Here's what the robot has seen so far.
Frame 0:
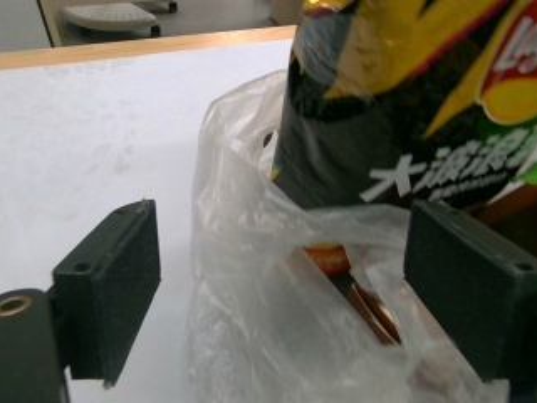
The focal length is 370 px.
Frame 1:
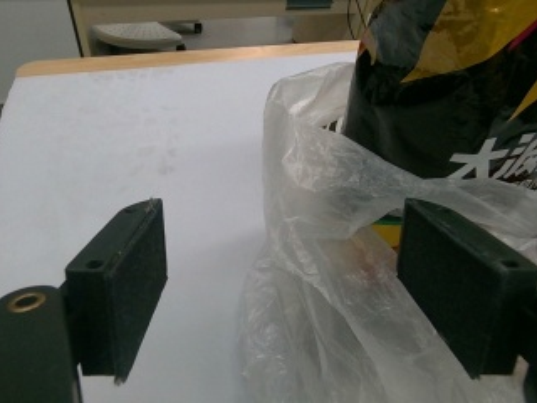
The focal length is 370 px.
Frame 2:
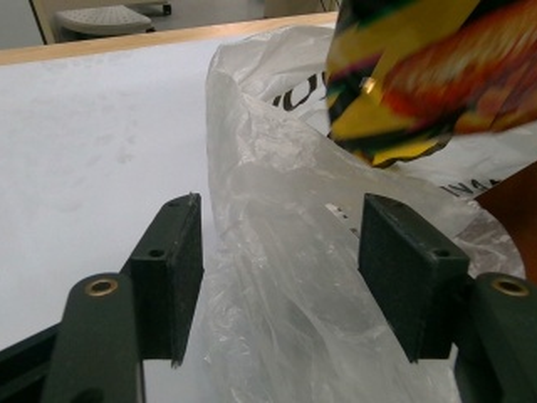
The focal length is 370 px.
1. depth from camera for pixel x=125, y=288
0.06 metres.
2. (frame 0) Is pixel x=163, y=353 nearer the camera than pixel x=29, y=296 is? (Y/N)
N.
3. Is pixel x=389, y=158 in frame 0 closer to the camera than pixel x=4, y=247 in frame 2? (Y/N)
Y.
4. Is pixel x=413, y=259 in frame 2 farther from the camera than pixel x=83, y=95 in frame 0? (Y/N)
N.
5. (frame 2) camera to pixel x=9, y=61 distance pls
0.37 metres.
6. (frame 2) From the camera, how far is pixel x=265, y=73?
0.19 metres.
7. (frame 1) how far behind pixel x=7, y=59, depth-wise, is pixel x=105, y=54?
0.62 metres.
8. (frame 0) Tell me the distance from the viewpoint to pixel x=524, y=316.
0.07 metres.
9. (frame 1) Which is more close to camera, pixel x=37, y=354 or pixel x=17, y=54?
Pixel x=37, y=354.
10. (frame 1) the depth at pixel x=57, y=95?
0.34 metres.
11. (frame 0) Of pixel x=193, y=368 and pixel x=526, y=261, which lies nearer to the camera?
Pixel x=526, y=261.
